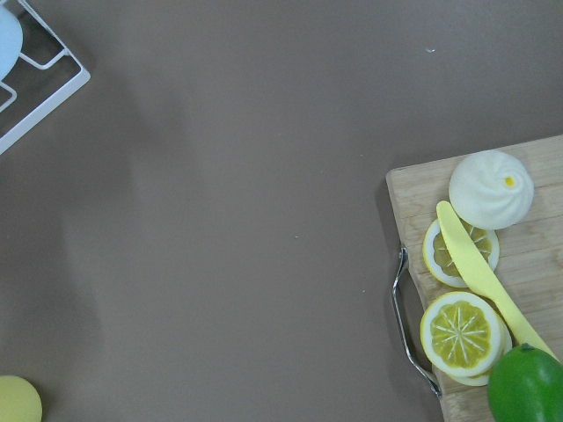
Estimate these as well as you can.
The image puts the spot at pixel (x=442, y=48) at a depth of 36cm.
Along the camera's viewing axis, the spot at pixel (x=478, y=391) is 30cm out.
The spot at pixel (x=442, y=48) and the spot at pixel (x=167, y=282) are 31cm apart.
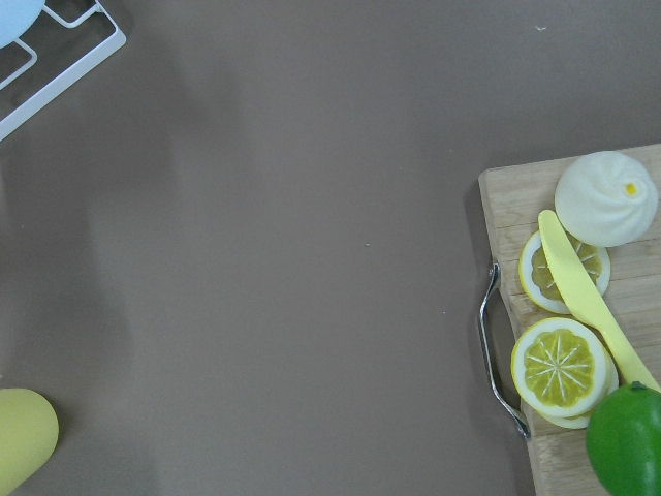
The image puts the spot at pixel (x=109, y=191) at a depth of 34cm.
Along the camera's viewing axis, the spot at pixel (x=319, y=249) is 33cm out.
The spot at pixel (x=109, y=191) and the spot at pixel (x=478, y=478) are 32cm apart.
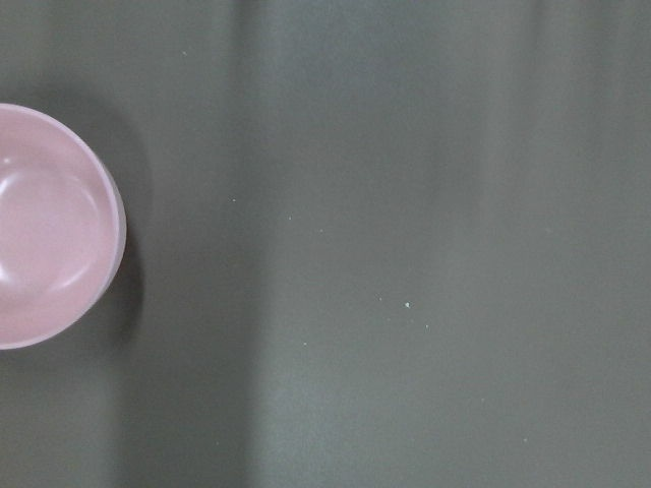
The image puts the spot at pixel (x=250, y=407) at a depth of 32cm.
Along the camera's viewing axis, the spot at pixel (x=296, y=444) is 32cm out.
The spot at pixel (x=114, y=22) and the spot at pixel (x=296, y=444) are 31cm apart.
